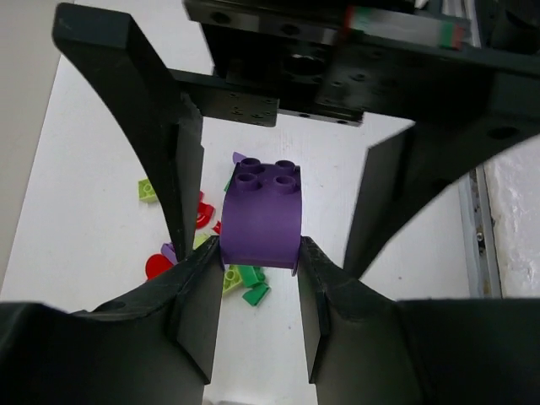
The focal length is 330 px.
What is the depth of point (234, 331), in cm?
43.5
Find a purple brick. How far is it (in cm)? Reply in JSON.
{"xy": [261, 218], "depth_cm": 13.3}
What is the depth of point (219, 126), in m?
0.524
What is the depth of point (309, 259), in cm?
11.0
